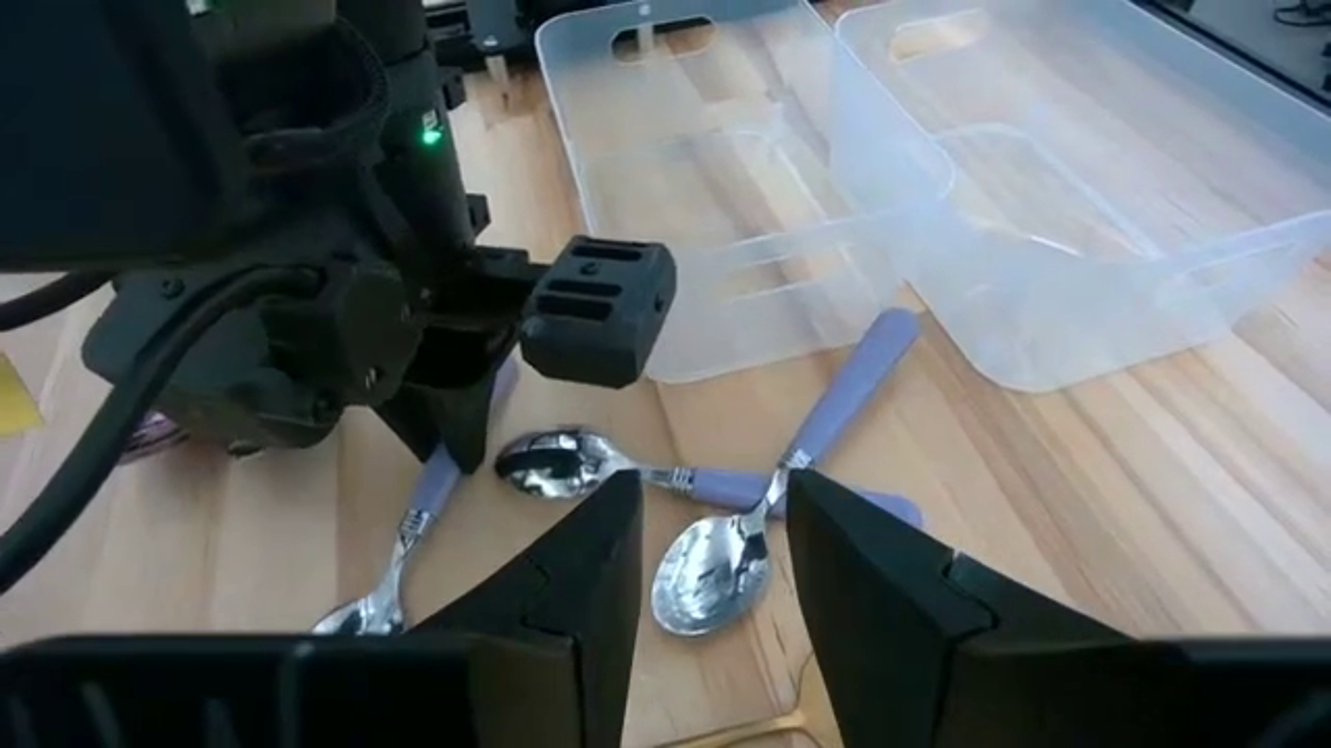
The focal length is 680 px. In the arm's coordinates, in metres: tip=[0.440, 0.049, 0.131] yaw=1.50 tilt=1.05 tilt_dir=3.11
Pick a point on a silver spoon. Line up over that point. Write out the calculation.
Silver spoon: pixel (714, 570)
Going straight down, the gripper lands at: (724, 713)
Gap right in the image ≈ -0.001 m
Gap up in the image ≈ 0.046 m
Image right, in the arm's axes = (cos(yaw), sin(yaw)) = (cos(1.50), sin(1.50)) = (0.071, 0.997)
Image up, in the arm's axes = (-sin(yaw), cos(yaw)) = (-0.997, 0.071)
Move = gap right × image right + gap up × image up = -0.001 × (0.071, 0.997) + 0.046 × (-0.997, 0.071) = (-0.046, 0.002) m
New position = tip + move = (0.440, 0.049) + (-0.046, 0.002) = (0.394, 0.051) m
Distance to move = √((-0.046)² + 0.002²) = 0.046 m
Lined up to begin with (within 0.02 m)? 0.046 ≥ 0.02, so no
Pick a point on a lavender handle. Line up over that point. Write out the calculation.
Lavender handle: pixel (895, 331)
Going straight down, the gripper lands at: (724, 713)
Gap right in the image ≈ 0.084 m
Gap up in the image ≈ 0.147 m
Image right, in the arm's axes = (cos(yaw), sin(yaw)) = (cos(1.50), sin(1.50)) = (0.071, 0.997)
Image up, in the arm's axes = (-sin(yaw), cos(yaw)) = (-0.997, 0.071)
Move = gap right × image right + gap up × image up = 0.084 × (0.071, 0.997) + 0.147 × (-0.997, 0.071) = (-0.141, 0.094) m
New position = tip + move = (0.440, 0.049) + (-0.141, 0.094) = (0.299, 0.143) m
Distance to move = √((-0.141)² + 0.094²) = 0.169 m
Lined up to begin with (within 0.02 m)? 0.169 ≥ 0.02, so no
